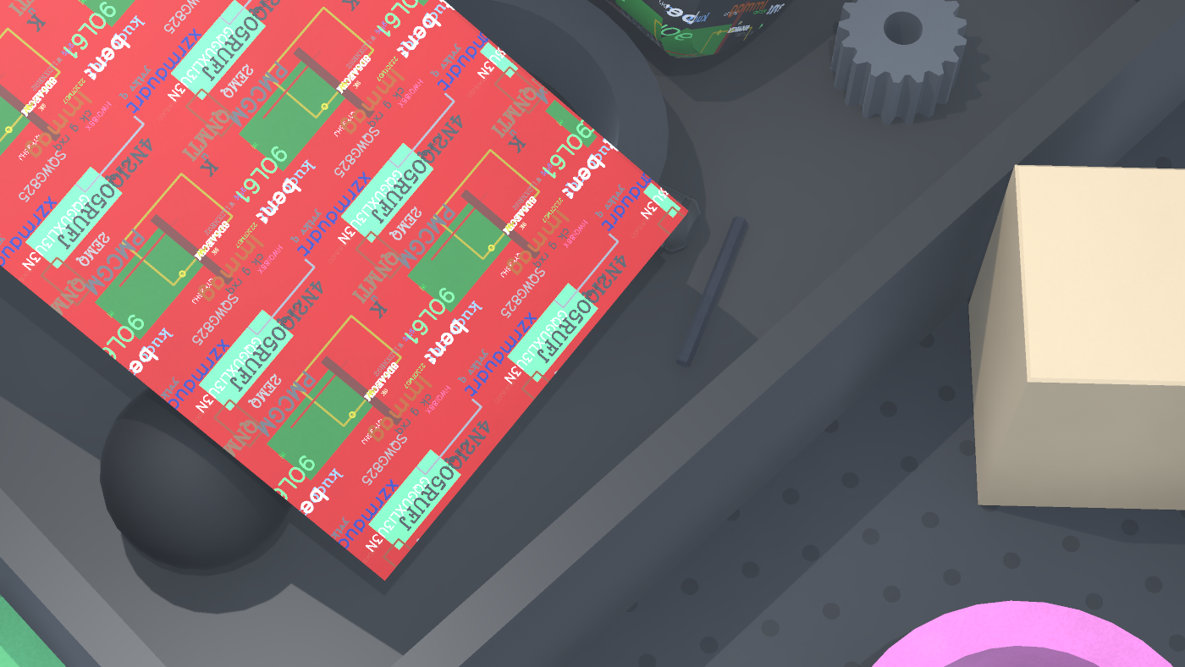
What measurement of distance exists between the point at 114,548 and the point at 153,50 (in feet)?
0.47

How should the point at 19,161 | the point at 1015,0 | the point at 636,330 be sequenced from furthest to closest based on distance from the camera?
the point at 1015,0 → the point at 636,330 → the point at 19,161

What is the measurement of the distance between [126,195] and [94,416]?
0.10 metres

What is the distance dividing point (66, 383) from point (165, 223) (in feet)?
0.33

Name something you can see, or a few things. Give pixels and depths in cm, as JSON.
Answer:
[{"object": "gear", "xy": [898, 56], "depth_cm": 73.8}]

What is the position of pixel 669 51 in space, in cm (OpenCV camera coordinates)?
(2.2, -8.1, 72.9)

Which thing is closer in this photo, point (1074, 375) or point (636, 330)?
point (1074, 375)

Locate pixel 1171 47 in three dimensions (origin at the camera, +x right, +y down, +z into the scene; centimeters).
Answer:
(16.1, -7.9, 70.4)

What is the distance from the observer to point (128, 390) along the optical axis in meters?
0.71

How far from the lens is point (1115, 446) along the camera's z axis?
66.6 centimetres

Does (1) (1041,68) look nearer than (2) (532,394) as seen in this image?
No

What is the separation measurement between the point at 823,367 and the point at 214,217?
16.2 centimetres

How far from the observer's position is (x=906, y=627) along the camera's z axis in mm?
691

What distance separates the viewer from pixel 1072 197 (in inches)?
25.71

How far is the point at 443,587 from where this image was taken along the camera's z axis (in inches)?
27.20

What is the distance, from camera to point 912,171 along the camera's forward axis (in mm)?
749

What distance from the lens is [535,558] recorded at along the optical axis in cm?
61.8

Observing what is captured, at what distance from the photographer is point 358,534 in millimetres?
642
